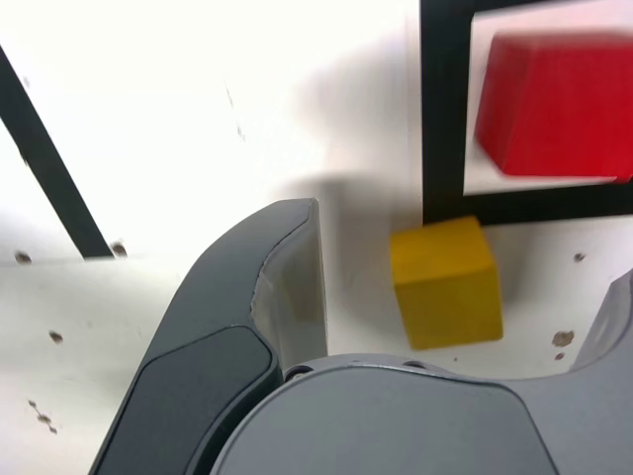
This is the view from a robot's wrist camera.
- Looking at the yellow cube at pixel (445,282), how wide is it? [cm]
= 4.0
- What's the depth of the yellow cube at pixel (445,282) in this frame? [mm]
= 153
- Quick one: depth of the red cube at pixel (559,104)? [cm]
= 11.4
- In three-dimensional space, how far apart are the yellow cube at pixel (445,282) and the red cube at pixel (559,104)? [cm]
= 7.3
